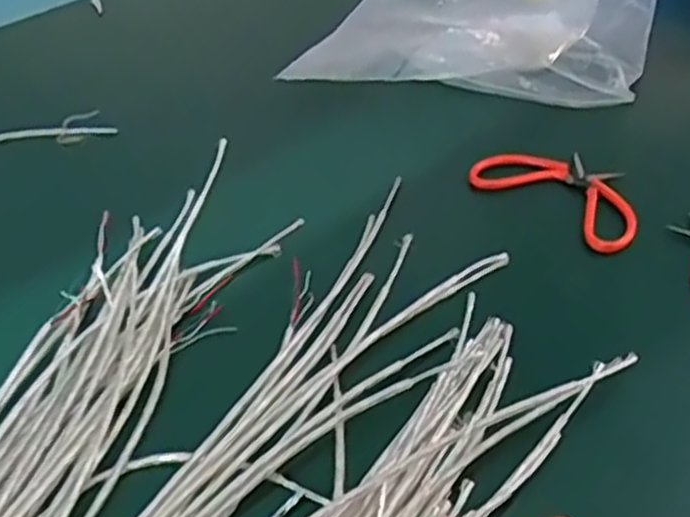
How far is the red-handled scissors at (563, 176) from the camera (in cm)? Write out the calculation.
Edges: (481, 159), (634, 240)
Physical size parallel to the image plane ≈ 13.1 cm
Apparent size = √((634 - 481)² + (240 - 159)²) = 173 px
Focal length ≈ 800 px
Depth = focal length · physical size / apparent size = 800 · 13.1 / 173 = 60.6 cm
